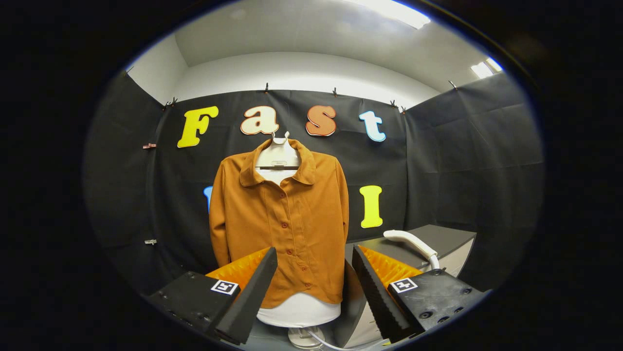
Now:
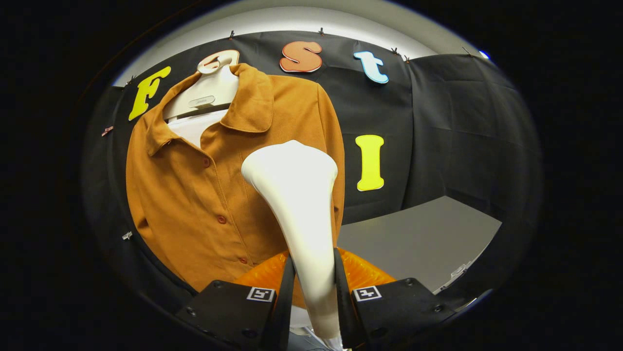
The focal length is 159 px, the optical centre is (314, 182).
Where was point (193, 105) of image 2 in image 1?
[274, 164]
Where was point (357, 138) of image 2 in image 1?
[361, 189]
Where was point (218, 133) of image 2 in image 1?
[290, 182]
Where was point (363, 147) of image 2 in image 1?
[365, 195]
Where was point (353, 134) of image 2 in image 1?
[358, 186]
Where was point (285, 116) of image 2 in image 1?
[321, 177]
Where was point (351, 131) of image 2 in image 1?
[356, 184]
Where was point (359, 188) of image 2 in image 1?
[362, 226]
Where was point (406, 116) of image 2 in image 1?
[400, 167]
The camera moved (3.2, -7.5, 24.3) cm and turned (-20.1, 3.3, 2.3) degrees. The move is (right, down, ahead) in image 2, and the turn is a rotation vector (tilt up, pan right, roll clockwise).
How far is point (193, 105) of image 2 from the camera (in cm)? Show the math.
Same point in image 1: (274, 164)
Lens distortion: too large to triangulate
Depth ~ 16.7 cm
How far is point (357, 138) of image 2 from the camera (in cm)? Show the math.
Same point in image 1: (361, 189)
Lens distortion: too large to triangulate
Depth ~ 73.9 cm
